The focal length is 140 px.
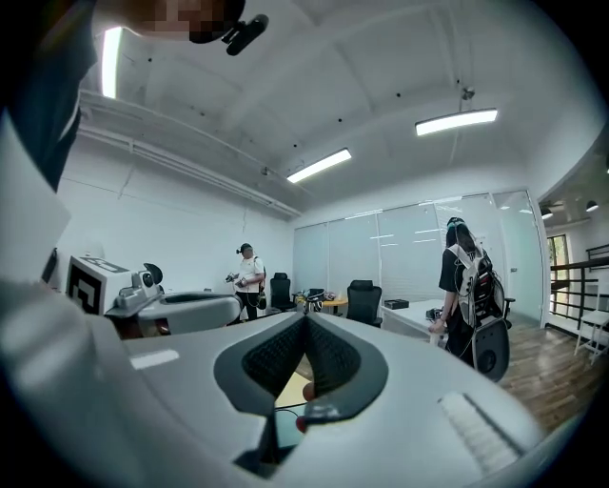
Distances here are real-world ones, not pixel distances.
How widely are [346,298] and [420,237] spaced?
1.562 meters

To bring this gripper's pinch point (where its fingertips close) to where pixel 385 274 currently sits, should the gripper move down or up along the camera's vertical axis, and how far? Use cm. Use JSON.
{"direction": "down", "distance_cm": 51.1}

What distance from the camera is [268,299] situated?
3.169 metres

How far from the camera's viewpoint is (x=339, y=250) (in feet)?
9.331

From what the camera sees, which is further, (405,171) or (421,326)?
(405,171)

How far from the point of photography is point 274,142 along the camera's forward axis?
2.459 meters

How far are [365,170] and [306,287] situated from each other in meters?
2.887

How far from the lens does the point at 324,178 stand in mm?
3370

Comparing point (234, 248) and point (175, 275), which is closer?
point (175, 275)

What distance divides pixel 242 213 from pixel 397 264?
3171 mm

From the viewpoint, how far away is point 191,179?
2143 millimetres

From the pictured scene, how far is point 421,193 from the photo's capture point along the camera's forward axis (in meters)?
1.993

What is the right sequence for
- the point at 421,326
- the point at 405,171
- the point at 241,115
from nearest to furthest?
the point at 421,326
the point at 241,115
the point at 405,171

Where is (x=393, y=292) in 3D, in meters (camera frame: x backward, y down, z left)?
(-2.067, 0.829, -1.418)

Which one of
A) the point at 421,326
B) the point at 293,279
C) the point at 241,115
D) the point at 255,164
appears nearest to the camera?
the point at 421,326

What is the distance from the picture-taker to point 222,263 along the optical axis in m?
2.501

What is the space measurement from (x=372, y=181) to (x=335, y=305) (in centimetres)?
240.2

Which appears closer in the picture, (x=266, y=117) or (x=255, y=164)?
(x=266, y=117)

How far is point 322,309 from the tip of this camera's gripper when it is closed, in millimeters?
2948

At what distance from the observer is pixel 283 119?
1.981 meters

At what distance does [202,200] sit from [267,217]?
60.34 inches

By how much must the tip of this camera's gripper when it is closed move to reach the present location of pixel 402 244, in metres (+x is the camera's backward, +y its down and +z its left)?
(-2.009, -0.004, -1.581)

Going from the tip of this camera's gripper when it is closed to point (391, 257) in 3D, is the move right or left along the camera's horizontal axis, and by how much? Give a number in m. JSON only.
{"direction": "right", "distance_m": 1.427}

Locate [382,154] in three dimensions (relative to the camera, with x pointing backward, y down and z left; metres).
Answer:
(-2.404, -1.721, -1.495)

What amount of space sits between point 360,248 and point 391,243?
1.878ft

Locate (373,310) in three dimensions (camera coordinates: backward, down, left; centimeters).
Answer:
(-167.5, 90.1, -87.3)

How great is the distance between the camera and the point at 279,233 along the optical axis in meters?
3.631
